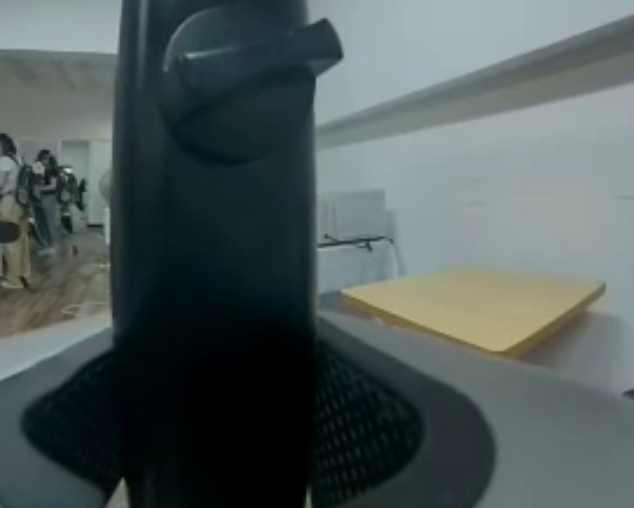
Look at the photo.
Question: Let me know whether the surface at <368, 155> is farther from the camera than 1 metre. Yes or no?
Answer: Yes.

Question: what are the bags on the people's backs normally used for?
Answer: they're used for carrying personal stuff around hands-free.

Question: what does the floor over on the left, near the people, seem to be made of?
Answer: it looks like wood or a wood-look material.

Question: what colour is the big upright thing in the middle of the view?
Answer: black or very dark grey

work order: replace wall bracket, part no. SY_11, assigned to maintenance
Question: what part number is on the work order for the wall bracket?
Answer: the part number is SY_11.

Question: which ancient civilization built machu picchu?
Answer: machu picchu was built by the inca.

